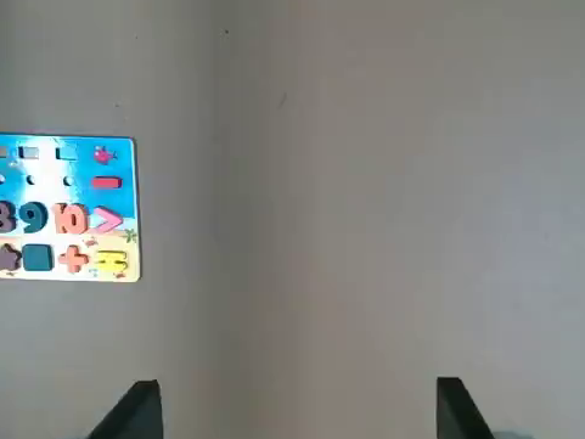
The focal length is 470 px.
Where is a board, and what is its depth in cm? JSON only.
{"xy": [37, 207], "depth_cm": 57.1}
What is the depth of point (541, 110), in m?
0.536
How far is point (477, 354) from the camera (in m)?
0.595
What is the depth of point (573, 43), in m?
0.521
